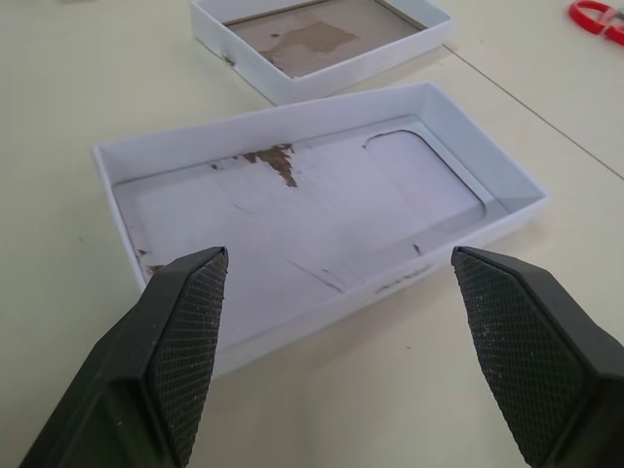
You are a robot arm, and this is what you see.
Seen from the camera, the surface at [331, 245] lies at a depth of 7.3 inches.
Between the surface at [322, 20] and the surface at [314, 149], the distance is 5.9 inches.
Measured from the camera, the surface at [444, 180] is 9.1 inches away.
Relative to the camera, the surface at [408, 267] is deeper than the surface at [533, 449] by 3.8 inches.
